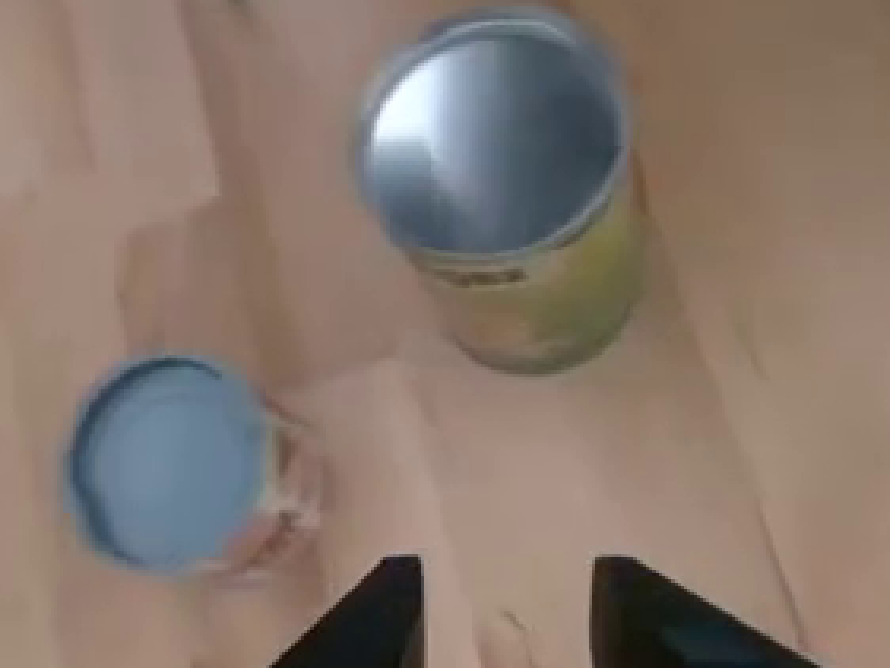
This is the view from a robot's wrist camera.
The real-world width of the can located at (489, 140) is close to 6.0 centimeters.
